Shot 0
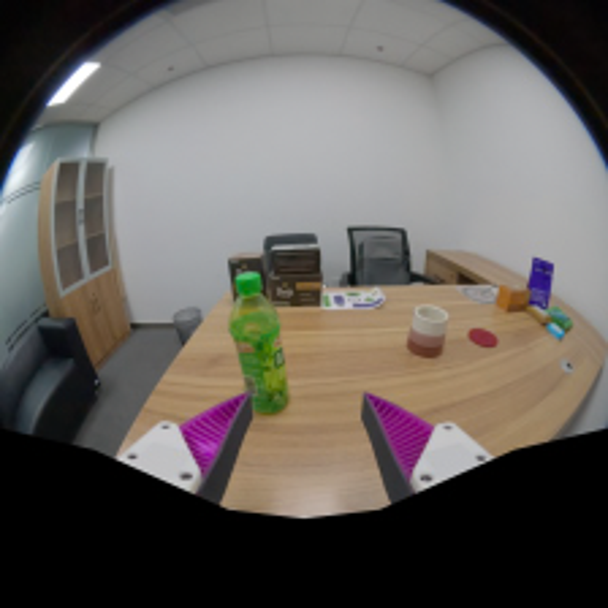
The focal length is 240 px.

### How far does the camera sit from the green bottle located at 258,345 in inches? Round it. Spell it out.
ten inches

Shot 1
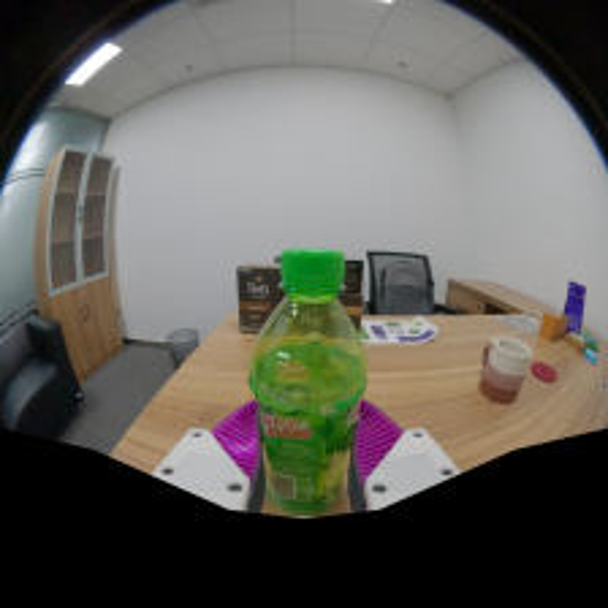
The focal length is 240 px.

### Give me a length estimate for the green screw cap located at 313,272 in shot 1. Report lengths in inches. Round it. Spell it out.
one inch

